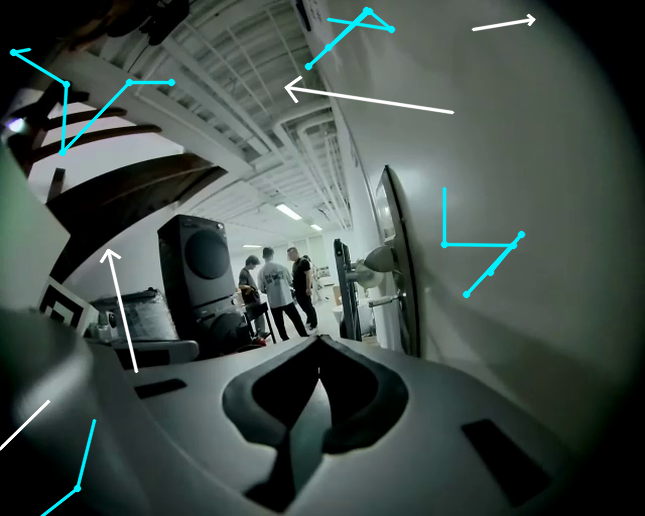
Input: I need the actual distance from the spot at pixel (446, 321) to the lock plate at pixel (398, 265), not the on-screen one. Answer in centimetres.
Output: 10.7 cm
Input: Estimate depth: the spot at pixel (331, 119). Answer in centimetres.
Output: 102.0 cm
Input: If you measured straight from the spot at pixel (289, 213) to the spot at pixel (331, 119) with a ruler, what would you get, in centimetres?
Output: 239.2 cm
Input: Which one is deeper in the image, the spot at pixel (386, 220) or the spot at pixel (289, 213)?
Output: the spot at pixel (289, 213)
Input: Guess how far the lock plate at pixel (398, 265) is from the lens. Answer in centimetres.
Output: 20.8 cm
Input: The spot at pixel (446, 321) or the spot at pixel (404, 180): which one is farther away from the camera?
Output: the spot at pixel (404, 180)
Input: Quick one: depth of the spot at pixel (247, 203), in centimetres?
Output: 268.0 cm
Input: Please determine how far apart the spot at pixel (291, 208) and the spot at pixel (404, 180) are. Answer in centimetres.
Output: 338.4 cm
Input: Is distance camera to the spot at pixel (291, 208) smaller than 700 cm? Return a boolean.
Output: true
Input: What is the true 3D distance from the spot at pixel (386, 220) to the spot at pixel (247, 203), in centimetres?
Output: 308.1 cm
